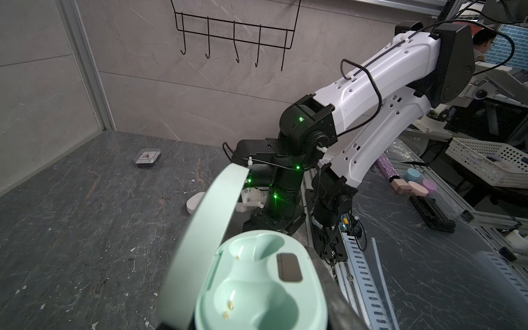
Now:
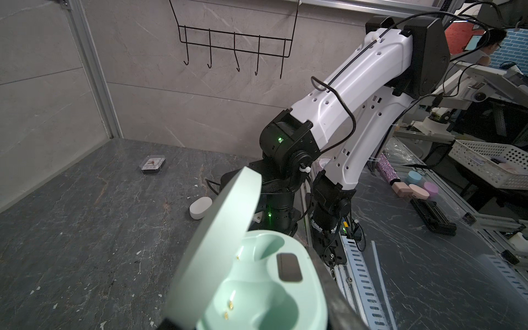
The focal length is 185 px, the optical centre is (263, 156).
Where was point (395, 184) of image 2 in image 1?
[395, 181]
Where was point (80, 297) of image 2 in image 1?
[70, 296]
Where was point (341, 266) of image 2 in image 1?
[341, 264]
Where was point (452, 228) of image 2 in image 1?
[451, 225]
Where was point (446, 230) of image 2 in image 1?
[445, 227]
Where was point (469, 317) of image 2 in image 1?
[469, 314]
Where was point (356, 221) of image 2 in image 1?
[357, 218]
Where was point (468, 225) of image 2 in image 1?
[466, 222]
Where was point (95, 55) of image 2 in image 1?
[86, 42]
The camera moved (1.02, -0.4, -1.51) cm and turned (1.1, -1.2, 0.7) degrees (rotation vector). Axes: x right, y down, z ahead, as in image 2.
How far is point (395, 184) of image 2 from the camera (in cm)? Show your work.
In image 1: (395, 181)
Lens distortion: small
Without the rotation = (395, 181) rotated by (-1.1, 1.2, -0.7) degrees = (402, 183)
Parallax in x = 402 - 395 = 7 px, too small to triangulate
Estimated depth ≈ 64.1 cm
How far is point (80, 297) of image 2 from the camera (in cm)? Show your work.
In image 1: (70, 296)
Lens distortion: small, but non-square pixels can throw off triangulation
Estimated depth ≈ 31.6 cm
